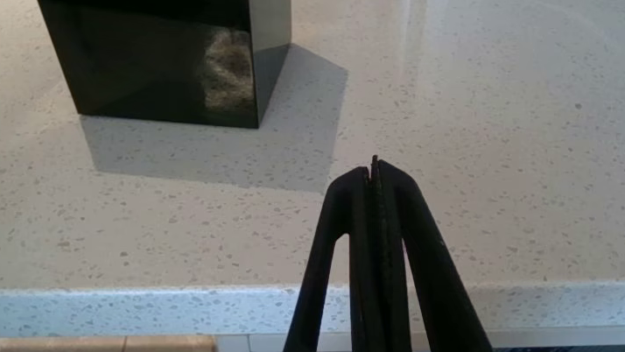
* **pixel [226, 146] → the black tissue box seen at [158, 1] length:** 9 cm
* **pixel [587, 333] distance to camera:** 31 cm
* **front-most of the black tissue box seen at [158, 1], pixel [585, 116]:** the black tissue box seen at [158, 1]
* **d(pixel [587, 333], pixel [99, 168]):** 30 cm
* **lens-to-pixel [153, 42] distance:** 35 cm
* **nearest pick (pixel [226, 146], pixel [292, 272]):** pixel [292, 272]
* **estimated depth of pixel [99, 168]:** 35 cm
